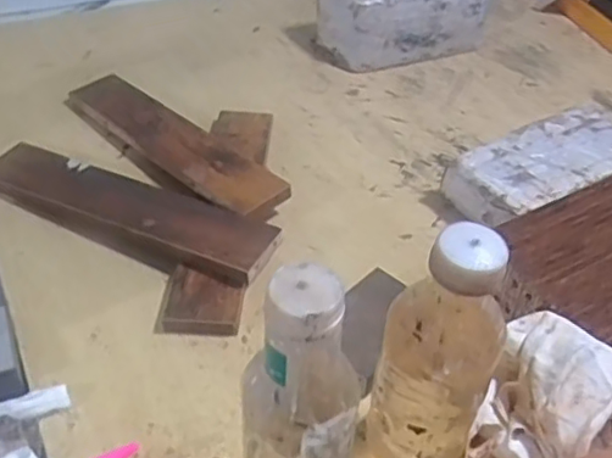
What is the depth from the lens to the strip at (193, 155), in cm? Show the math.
Edge pixels: (77, 88), (273, 213)
Real size parallel to the image plane ≈ 24.5 cm
Apparent size = √((273 - 77)² + (213 - 88)²) = 232 px
Focal length ≈ 700 px
Distance = focal length × real size / apparent size = 700 × 24.5 / 232 = 73.9 cm
